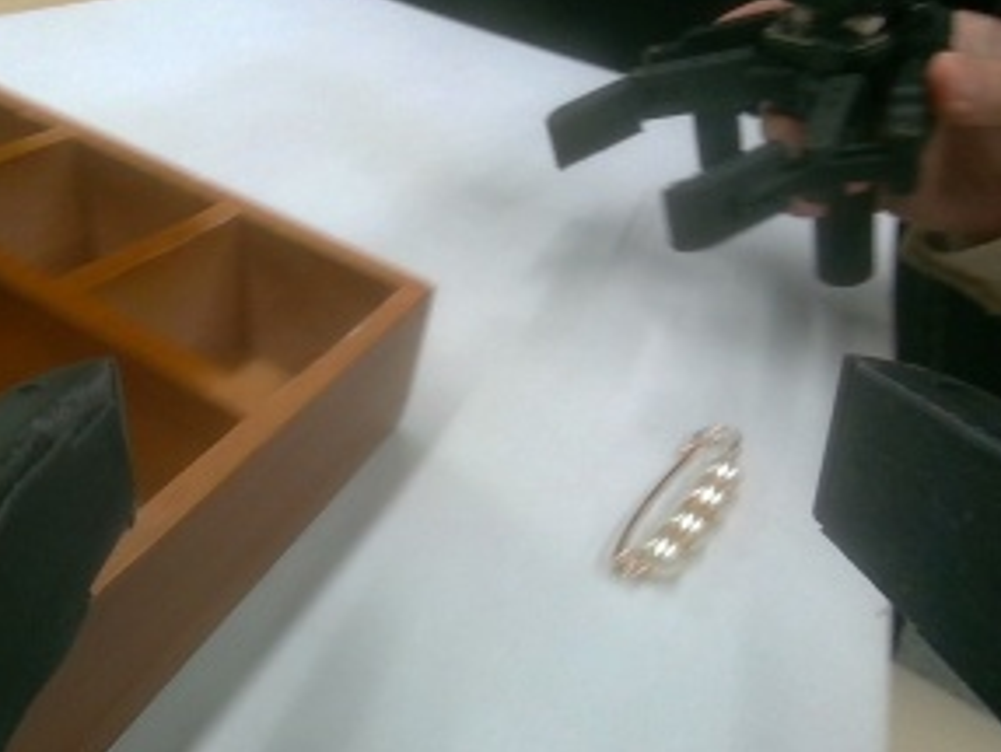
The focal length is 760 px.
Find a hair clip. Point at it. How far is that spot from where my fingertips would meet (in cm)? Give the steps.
Where the fingertips would meet: pixel (463, 390), depth ≈ 11.4 cm
Hair clip: pixel (677, 501), depth ≈ 23.0 cm
Ahead = object depth − fingertip depth = 23.0 − 11.4 = 11.6 cm
Right of the fingertips ≈ 7.5 cm
Down from the fingertips ≈ 4.2 cm
Straight-line distance = √(ahead² + right² + down²) = √(11.6² + 7.5² + 4.2²) = 14.4 cm
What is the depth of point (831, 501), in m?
0.089
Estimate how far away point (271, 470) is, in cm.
15.5
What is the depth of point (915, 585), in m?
0.077
